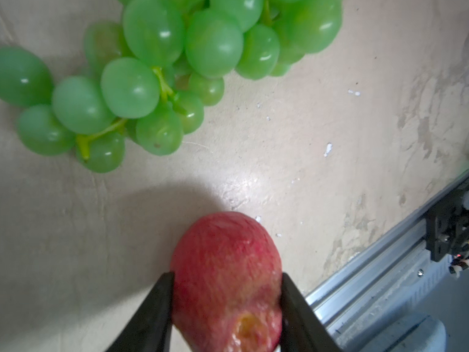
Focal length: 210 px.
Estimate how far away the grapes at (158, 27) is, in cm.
6.3
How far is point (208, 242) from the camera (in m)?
0.090
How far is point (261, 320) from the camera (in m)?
0.078
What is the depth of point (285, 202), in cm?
15.2
